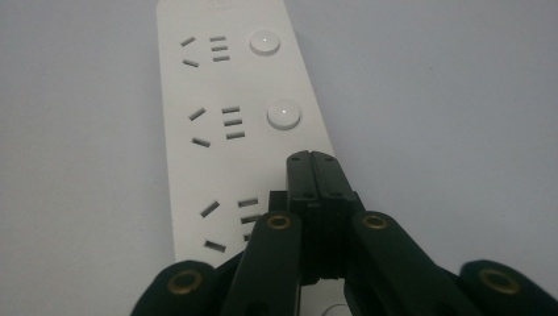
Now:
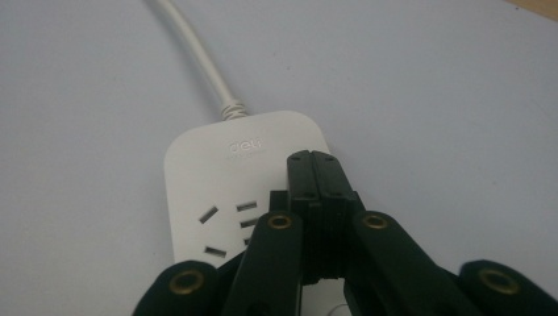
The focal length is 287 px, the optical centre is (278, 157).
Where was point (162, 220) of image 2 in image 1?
[154, 72]
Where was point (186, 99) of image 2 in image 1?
out of view
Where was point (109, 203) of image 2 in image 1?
[112, 58]
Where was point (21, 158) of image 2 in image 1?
[41, 23]
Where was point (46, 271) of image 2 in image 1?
[62, 98]
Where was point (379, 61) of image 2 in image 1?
out of view
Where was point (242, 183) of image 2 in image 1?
[216, 24]
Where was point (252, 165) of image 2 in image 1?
[224, 13]
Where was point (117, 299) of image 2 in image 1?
[116, 119]
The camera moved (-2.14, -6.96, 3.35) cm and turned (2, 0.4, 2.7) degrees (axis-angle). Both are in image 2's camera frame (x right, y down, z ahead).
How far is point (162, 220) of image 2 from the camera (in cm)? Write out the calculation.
Match in image 1: (154, 72)
Lens distortion: small
With the camera's turn undone = (154, 72) rotated by (-2, -0.4, -2.7) degrees = (149, 88)
Disparity in y = 88 − 220 = -132 px
Pixels from centre = 88 − 157 = -69 px
Depth = (focal length × move down − pixels from centre × move ahead) ÷ disparity = (287 × (-6.96) − (-69) × 3.35) ÷ (-132) = (-1997.52 − (-231.15)) ÷ (-132) = -1766.37 ÷ (-132) = 13.4 cm
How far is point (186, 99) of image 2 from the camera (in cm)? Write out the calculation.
Match in image 1: out of view, so can't triangulate
Depth ≈ 16.4 cm
